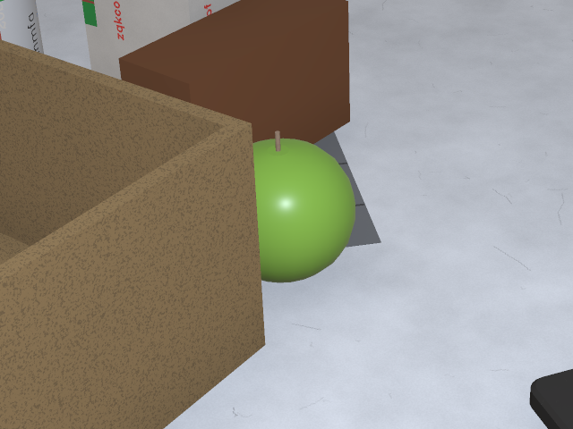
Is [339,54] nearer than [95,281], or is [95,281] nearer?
[95,281]

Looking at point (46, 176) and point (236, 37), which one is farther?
point (236, 37)

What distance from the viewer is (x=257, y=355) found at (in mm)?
594

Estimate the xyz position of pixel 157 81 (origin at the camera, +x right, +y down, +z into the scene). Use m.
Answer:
(-0.070, -0.072, 0.675)

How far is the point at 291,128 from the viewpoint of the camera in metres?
0.74

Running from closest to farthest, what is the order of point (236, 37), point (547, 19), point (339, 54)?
point (236, 37), point (339, 54), point (547, 19)

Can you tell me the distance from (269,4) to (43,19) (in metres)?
0.27

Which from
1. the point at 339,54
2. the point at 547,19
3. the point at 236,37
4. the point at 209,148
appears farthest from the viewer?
the point at 547,19

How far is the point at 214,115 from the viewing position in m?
0.54

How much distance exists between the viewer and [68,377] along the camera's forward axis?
48.9 cm

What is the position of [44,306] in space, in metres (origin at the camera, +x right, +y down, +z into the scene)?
(-0.090, 0.034, 0.465)

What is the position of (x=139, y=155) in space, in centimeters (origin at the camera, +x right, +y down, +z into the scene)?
(-6.8, -2.7, 58.1)

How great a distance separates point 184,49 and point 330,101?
11.0 cm

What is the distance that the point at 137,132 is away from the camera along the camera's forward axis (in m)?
0.57

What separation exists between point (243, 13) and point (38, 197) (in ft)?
0.57

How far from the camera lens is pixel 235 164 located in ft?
1.76

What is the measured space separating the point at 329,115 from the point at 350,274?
15.2 cm

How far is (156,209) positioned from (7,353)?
0.09m

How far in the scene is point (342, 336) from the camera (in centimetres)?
60.3

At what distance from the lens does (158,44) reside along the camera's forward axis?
70.3 centimetres

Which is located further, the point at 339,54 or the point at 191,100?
the point at 339,54

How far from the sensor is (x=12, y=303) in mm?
451

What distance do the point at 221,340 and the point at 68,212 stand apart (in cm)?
12.2
